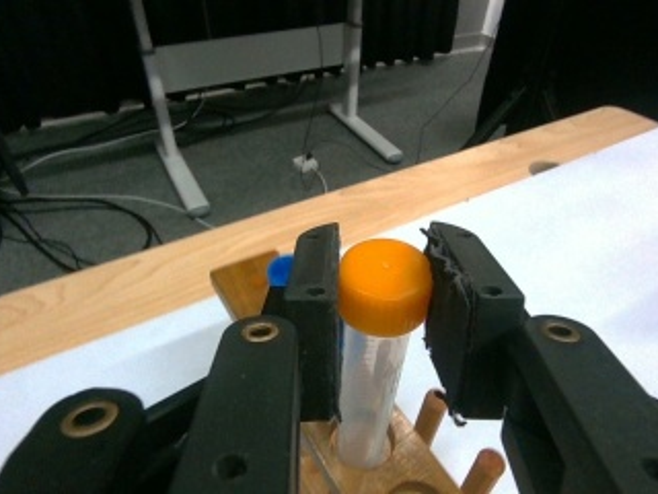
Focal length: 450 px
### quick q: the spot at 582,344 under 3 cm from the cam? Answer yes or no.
No.

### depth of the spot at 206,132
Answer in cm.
Roughly 184.1 cm.

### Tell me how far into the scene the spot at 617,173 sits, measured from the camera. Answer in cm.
The spot at 617,173 sits about 46.0 cm away.

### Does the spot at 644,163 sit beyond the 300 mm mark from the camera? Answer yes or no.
Yes.

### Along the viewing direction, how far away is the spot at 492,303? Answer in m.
Approximately 0.073 m.

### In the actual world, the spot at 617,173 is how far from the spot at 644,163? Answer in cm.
It comes to 4.9 cm.

